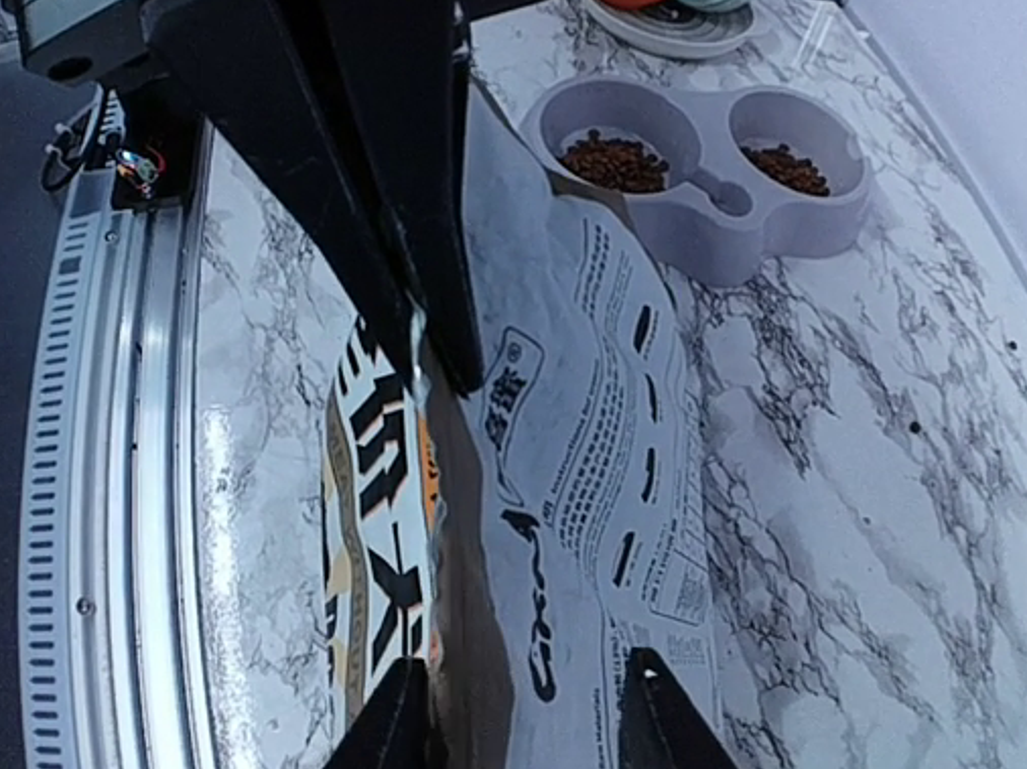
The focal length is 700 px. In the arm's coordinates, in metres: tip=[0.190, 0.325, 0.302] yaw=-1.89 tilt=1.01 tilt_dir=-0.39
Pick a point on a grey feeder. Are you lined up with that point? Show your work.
Grey feeder: pixel (719, 218)
Going straight down, the gripper lands at: (523, 690)
Gap right in the picture ≈ 0.167 m
Gap up in the picture ≈ 0.308 m
Picture right, in the arm's axes = (cos(yaw), sin(yaw)) = (cos(-1.89), sin(-1.89)) = (-0.314, -0.949)
Picture up, in the arm's axes = (-sin(yaw), cos(yaw)) = (0.949, -0.314)
Move = gap right · picture right + gap up · picture up = 0.167 · (-0.314, -0.949) + 0.308 · (0.949, -0.314) = (0.240, -0.255) m
Goal = tip + move = (0.190, 0.325) + (0.240, -0.255) = (0.430, 0.070) m
Length of the move = √(0.240² + (-0.255)²) = 0.350 m
Lined up (within 0.02 m)? 0.350 ≥ 0.02, so no
